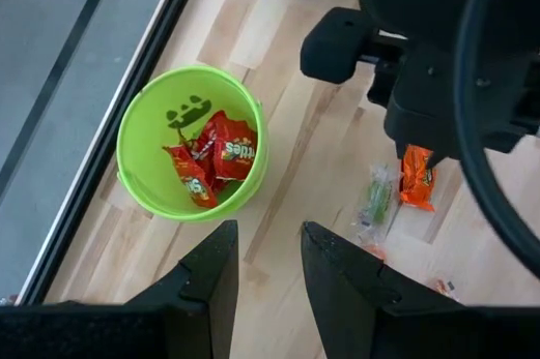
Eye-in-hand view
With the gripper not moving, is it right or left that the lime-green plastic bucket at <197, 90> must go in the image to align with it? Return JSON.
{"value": "right"}

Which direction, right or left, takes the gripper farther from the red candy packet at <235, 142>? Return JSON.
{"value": "right"}

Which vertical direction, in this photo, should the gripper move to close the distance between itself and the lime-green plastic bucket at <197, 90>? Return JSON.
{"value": "up"}

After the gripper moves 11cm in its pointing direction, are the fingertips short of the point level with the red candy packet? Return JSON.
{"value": true}

